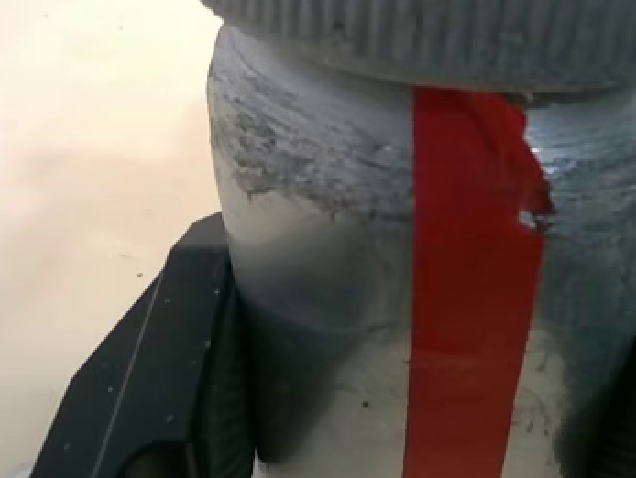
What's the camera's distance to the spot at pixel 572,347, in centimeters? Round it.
6
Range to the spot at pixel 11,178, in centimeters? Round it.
35
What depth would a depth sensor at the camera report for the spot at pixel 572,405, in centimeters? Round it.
7
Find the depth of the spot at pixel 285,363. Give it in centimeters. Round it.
7
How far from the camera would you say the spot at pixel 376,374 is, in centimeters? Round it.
6
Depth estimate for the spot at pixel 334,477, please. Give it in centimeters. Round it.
7
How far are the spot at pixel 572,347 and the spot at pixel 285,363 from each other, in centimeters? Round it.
3
